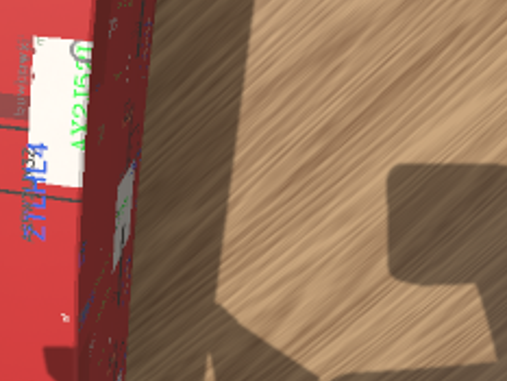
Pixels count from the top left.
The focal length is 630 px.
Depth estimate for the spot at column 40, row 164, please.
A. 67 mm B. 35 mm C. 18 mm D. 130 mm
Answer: D
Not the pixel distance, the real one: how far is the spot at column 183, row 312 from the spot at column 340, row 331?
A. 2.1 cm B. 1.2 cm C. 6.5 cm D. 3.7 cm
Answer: C
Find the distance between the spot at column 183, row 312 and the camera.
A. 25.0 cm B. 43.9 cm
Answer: A
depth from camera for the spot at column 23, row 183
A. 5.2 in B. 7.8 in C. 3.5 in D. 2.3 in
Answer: A
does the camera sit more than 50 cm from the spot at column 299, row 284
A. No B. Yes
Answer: A
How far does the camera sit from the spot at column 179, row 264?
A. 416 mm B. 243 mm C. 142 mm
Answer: B
